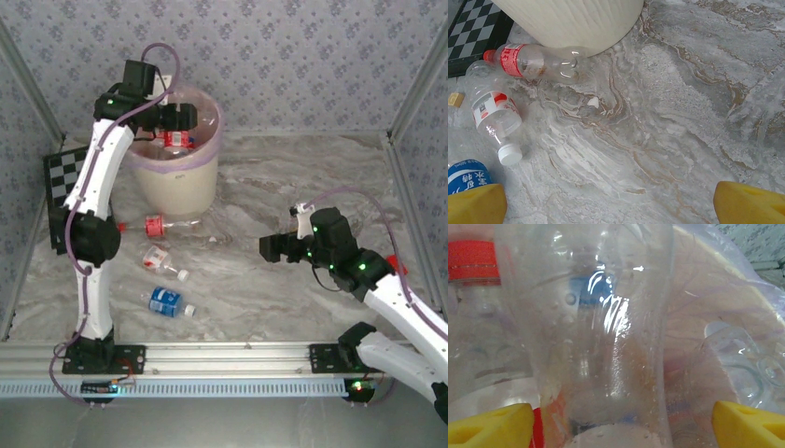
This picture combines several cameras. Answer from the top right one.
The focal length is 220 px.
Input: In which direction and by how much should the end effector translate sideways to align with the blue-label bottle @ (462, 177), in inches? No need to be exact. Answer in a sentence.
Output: With respect to the gripper tips, the lateral displacement of the blue-label bottle @ (462, 177) is 8 inches to the left.
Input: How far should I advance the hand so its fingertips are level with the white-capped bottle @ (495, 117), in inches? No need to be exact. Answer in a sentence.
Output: The axial distance from the jaws to the white-capped bottle @ (495, 117) is 9 inches.
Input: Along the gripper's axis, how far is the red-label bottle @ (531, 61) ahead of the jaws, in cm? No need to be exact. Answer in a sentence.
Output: The along-axis distance from the fingertips to the red-label bottle @ (531, 61) works out to 30 centimetres.
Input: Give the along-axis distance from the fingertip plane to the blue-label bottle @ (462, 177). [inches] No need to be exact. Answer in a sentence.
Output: Ignoring sideways offset, the blue-label bottle @ (462, 177) is ahead of the fingertips along the gripper's axis by 7 inches.
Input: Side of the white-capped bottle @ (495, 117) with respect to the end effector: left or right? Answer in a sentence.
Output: The side of the gripper that the white-capped bottle @ (495, 117) is on is the left.
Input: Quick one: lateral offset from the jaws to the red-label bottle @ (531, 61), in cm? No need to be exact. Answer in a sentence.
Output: Seen from the wrist camera, the red-label bottle @ (531, 61) is offset from the fingertips by 13 centimetres to the left.
